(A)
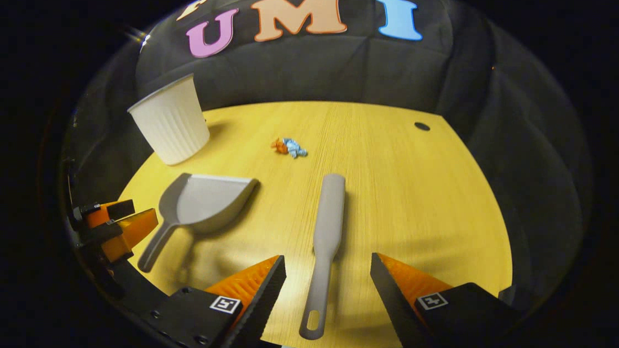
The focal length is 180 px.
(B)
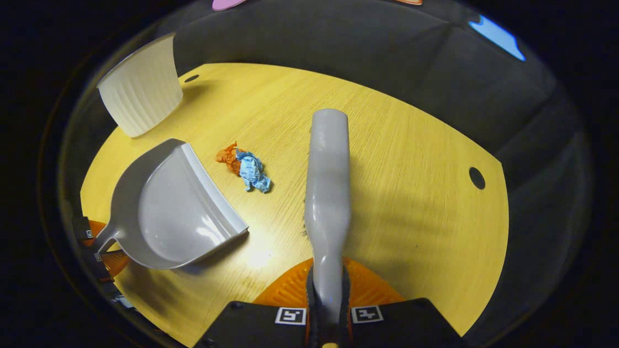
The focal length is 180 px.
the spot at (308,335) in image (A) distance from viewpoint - 9.2 cm
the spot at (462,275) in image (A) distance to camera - 15.4 cm
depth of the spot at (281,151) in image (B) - 23.5 cm
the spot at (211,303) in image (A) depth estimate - 5.9 cm
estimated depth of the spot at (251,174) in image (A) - 33.3 cm
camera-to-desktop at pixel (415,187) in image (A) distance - 28.6 cm
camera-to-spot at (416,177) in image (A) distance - 30.6 cm
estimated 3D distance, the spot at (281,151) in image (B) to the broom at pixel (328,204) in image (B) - 15.0 cm
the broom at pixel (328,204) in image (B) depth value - 10.3 cm
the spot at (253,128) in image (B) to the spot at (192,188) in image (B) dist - 13.1 cm
